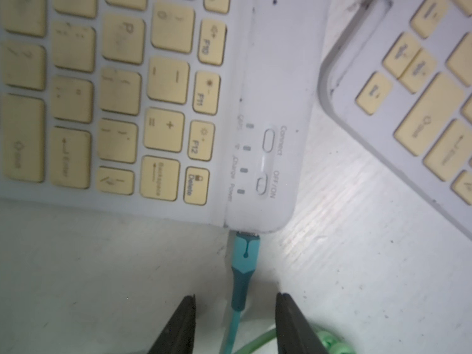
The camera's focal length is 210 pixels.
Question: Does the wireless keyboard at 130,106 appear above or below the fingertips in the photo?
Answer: Above.

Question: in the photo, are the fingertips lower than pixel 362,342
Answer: No.

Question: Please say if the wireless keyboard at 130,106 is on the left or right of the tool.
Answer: Left.

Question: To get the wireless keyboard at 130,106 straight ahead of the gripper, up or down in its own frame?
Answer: Up.

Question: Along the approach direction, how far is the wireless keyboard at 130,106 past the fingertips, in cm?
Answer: Roughly 2.0 cm.

